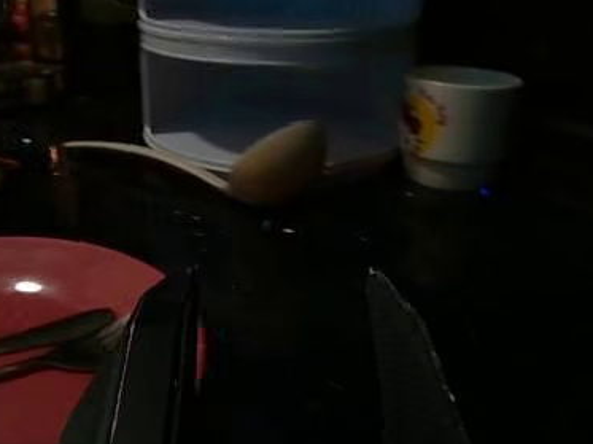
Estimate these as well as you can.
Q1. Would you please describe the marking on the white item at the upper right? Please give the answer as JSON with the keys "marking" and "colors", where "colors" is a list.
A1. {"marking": "a printed logo or picture", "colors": ["yellow", "red"]}

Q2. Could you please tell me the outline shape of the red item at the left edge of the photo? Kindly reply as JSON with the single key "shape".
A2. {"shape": "round"}

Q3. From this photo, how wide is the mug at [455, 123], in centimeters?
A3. 7.7 cm

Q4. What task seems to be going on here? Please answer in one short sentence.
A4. The gripper seems to be handling or reaching for items on a dark table, though its exact target isn't clear.

